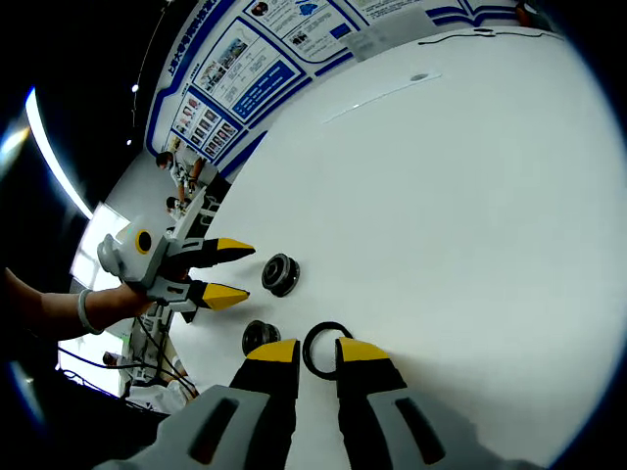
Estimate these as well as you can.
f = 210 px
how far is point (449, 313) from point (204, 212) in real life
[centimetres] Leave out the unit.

220

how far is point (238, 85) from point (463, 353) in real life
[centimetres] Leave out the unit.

276

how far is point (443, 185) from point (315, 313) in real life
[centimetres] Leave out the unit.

16

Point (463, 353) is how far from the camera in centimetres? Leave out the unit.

8

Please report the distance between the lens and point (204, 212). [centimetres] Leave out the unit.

189

